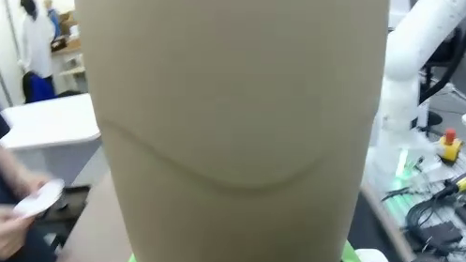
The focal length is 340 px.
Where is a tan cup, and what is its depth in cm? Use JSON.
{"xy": [231, 17], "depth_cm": 5.0}
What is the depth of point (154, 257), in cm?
8.0
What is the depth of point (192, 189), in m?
0.065
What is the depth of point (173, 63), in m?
0.054
